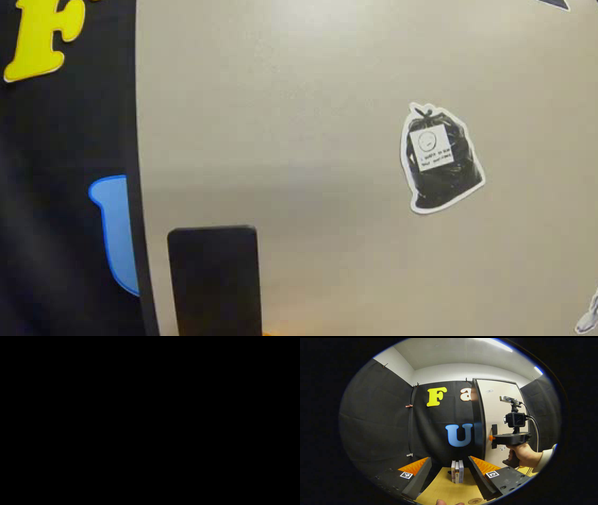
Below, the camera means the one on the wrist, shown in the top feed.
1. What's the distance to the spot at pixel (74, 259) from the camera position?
Around 50 cm
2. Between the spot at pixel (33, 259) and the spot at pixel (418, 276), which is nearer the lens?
The spot at pixel (418, 276)
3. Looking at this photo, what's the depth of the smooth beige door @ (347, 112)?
Around 16 cm
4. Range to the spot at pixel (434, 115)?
Around 17 cm
